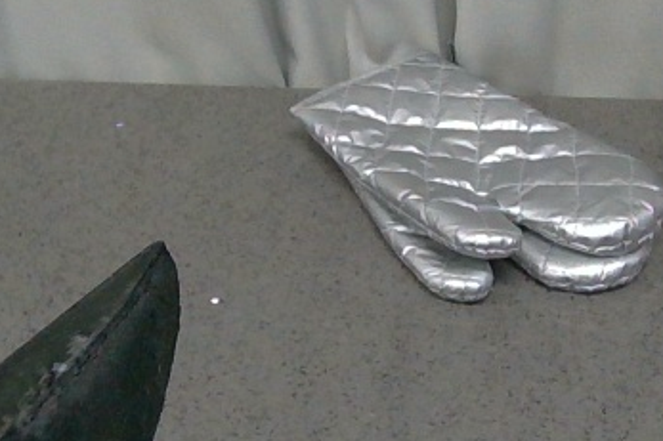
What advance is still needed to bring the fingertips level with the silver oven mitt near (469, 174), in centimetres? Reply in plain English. I'd say 36.5 cm.
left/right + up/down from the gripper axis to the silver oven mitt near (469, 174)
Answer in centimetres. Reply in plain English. Move 2.7 cm right and 23.4 cm down.
